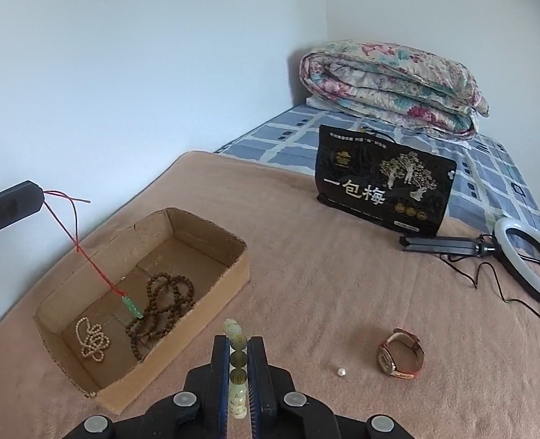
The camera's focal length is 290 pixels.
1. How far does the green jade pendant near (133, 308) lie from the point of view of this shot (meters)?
Maybe 0.331 meters.
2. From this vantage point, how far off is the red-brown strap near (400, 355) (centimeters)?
About 29.0 centimeters from the camera.
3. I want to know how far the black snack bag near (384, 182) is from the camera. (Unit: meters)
The black snack bag near (384, 182) sits about 0.448 meters away.
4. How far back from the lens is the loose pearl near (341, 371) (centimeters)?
Around 27.5 centimeters.
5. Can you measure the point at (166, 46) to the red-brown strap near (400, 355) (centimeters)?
Looks like 70.5 centimeters.
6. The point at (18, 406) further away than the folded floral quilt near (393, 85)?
no
